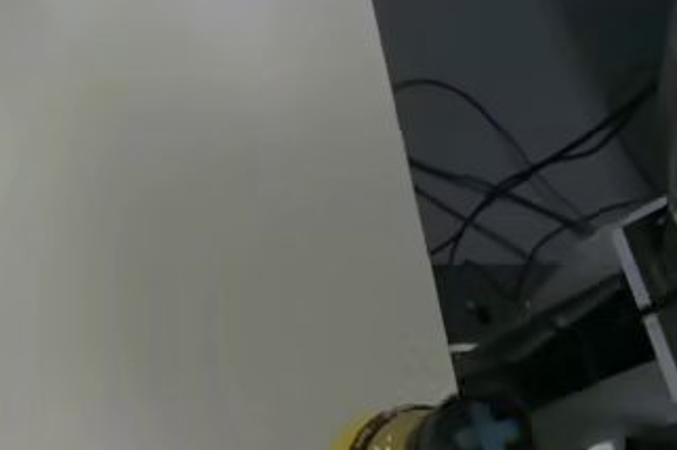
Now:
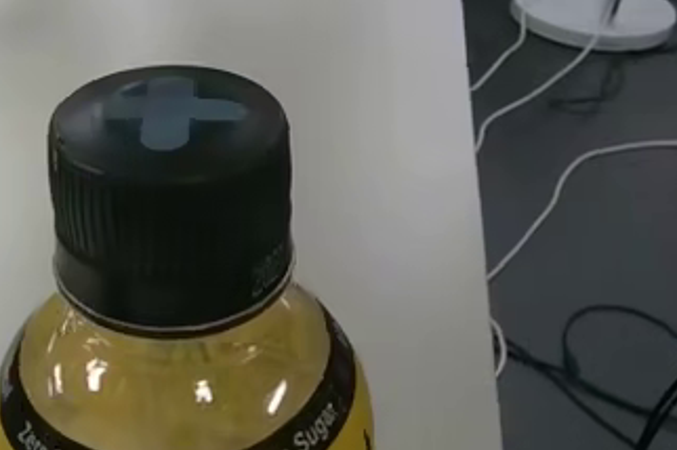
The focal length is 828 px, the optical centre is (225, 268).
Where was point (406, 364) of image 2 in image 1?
[376, 291]
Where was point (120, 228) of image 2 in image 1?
out of view
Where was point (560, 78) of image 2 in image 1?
out of view
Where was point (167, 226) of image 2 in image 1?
out of view
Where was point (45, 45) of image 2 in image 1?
out of view
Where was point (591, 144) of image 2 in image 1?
out of view
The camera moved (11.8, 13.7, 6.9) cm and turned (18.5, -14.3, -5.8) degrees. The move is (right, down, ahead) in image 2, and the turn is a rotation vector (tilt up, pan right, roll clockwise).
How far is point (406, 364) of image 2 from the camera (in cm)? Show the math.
In image 1: (376, 291)
Lens distortion: small
With the camera's turn undone = (376, 291) rotated by (-18.5, 14.3, 5.8) degrees = (607, 616)
Parallax in y = 616 - 364 = 252 px
Pixels from centre = 616 - 268 = 348 px
Depth = (focal length * move down - pixels from centre * move ahead) / parallax = (828 * 13.7 - 348 * 6.9) / 252 = (11343.6 - 2401.2) / 252 = 8942.4 / 252 = 35.5 cm
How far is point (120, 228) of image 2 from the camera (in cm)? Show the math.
In image 1: out of view, so can't triangulate
Estimated depth: about 9.4 cm
